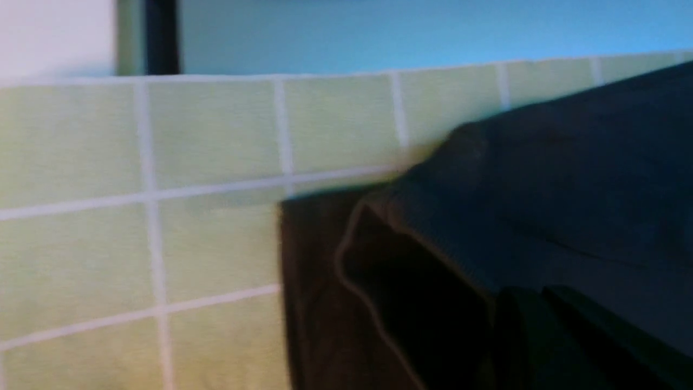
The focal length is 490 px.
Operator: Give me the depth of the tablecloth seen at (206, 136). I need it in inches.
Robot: It's roughly 7 in from the lens.
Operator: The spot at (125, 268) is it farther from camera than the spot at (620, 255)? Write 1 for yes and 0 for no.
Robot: 0
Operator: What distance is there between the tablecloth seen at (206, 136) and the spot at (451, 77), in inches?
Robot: Estimated: 4 in.
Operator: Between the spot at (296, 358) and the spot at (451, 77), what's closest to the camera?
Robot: The spot at (296, 358), it seems.
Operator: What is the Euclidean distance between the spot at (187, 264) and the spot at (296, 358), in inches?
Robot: It's about 2 in.
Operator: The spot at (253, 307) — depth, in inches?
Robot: 7 in, roughly.
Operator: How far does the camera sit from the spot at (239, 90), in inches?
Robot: Maybe 7 in.
